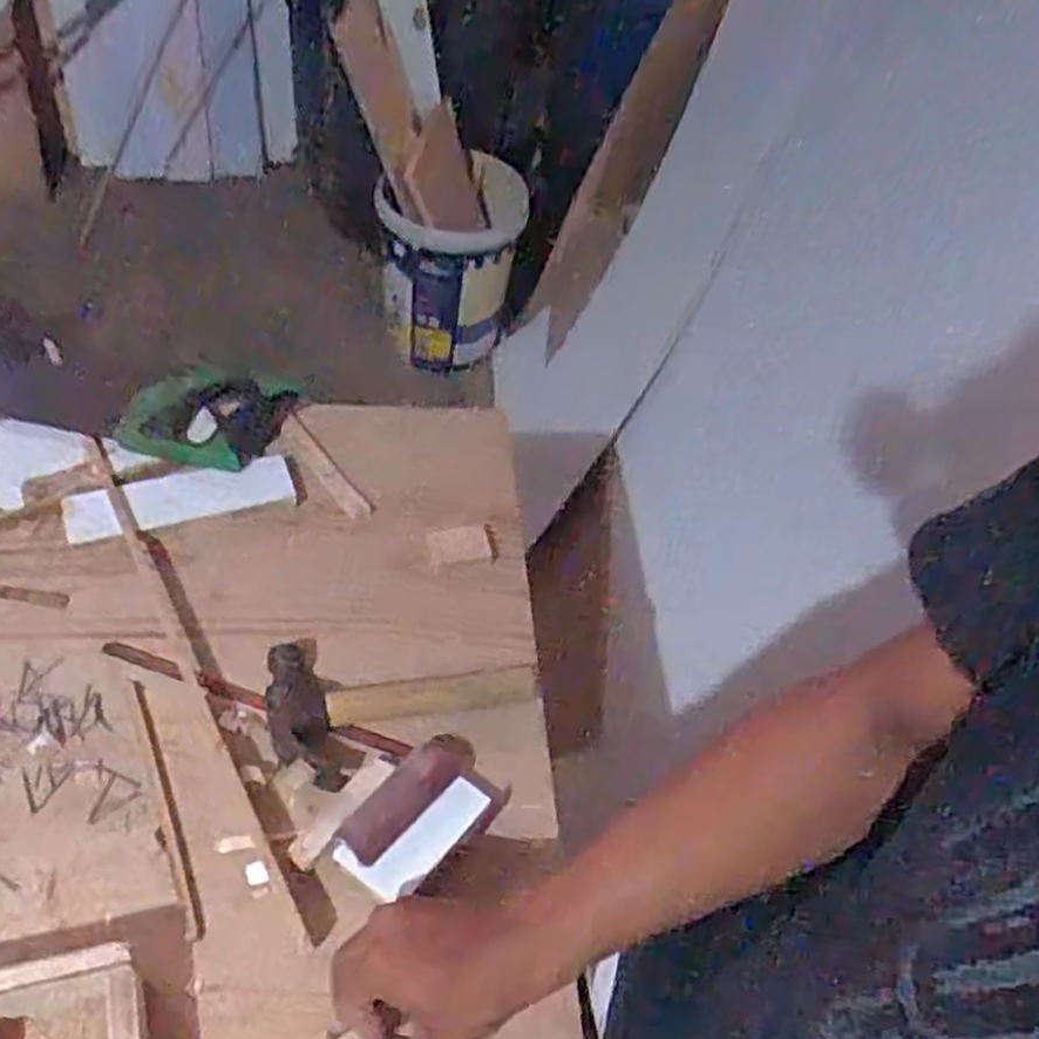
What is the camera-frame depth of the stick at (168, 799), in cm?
71.7
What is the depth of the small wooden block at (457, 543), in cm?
85.5
